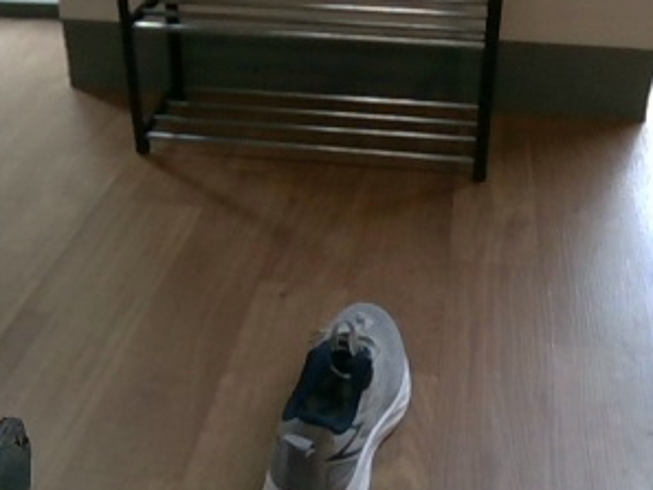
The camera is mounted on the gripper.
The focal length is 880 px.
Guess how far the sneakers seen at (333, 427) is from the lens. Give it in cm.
About 67.3cm from the camera.
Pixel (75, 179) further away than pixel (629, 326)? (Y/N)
Y
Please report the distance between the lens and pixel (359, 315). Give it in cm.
Somewhere near 80.5cm.
